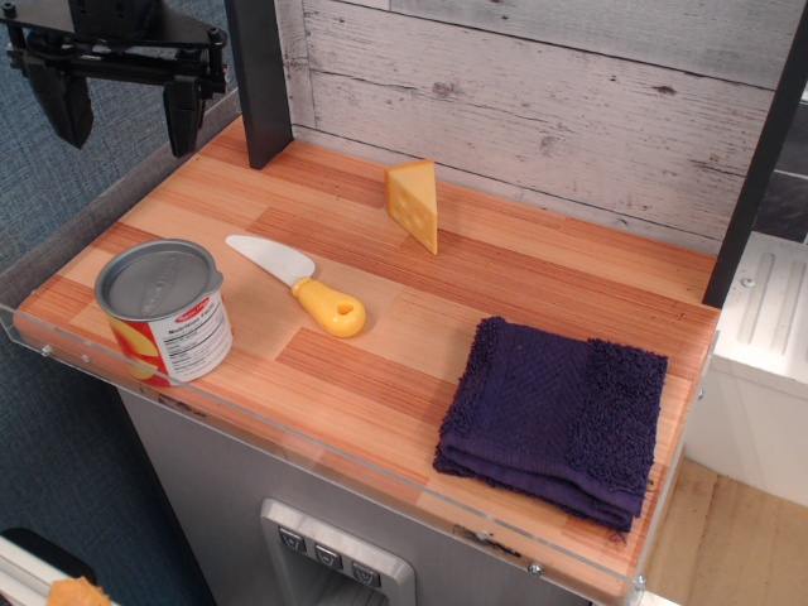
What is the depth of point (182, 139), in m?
0.382
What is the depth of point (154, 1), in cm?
36.4
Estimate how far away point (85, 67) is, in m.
0.361
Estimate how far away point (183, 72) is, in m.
0.356
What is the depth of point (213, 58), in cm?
35.8
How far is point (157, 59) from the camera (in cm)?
36.5
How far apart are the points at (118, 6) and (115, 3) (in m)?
0.002
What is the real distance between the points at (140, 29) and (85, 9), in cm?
2.4
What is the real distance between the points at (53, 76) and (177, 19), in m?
0.063
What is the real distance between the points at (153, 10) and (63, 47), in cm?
4.7
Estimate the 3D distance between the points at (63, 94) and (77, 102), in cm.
1.9
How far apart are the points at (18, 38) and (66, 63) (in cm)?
2.2
